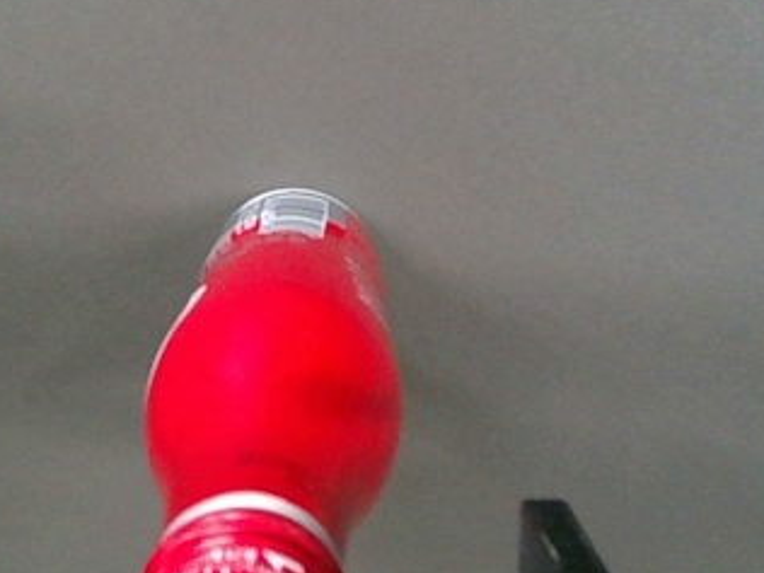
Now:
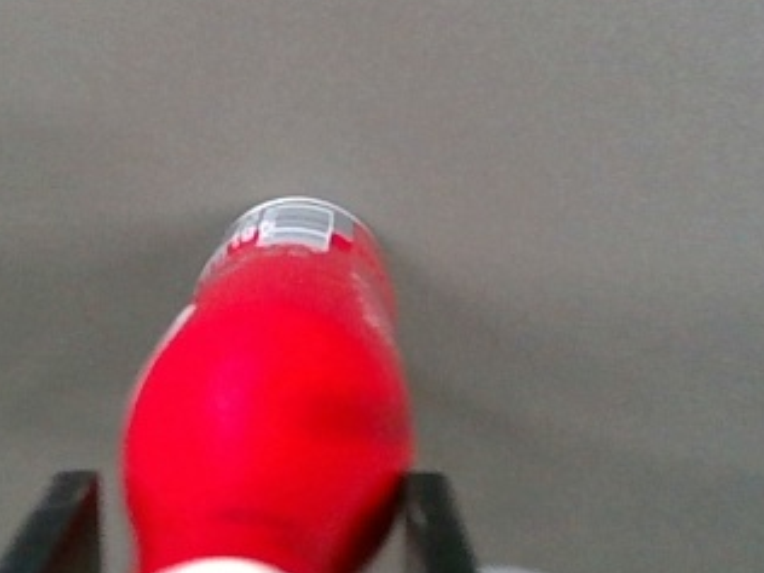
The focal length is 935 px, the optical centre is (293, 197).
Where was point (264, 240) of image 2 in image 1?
[265, 228]
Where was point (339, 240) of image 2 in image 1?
[334, 228]
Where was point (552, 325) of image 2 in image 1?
[530, 306]
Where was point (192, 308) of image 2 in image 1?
[202, 289]
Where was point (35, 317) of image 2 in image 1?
[50, 301]
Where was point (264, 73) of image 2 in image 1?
[263, 74]
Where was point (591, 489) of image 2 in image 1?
[566, 459]
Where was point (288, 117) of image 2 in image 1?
[285, 114]
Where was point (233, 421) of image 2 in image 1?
[240, 382]
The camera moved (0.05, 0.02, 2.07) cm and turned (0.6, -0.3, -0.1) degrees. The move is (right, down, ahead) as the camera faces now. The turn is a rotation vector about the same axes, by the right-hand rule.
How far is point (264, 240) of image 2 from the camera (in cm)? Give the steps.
Match in image 1: (265, 228)
Lens distortion: small
Corrected for the turn = (265, 228) rotated by (-0.6, 0.3, 0.1) degrees = (270, 238)
Disparity in x = 270 - 264 = 6 px, too small to triangulate
Estimated depth ≈ 21.7 cm
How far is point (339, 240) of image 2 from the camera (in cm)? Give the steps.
Match in image 1: (334, 228)
Lens distortion: small
Corrected for the turn = (334, 228) rotated by (-0.6, 0.3, 0.1) degrees = (339, 238)
Disparity in y = 238 - 240 = -2 px, too small to triangulate
Estimated depth ≈ 22.8 cm
